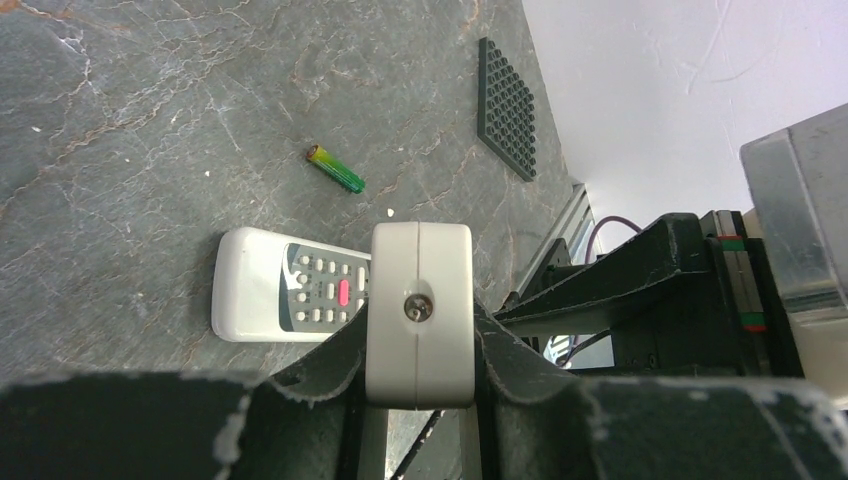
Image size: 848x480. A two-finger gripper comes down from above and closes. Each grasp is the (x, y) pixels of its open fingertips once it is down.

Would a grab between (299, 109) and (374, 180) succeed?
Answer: No

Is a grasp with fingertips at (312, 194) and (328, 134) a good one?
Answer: Yes

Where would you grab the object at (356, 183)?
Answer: [[327, 193], [338, 153]]

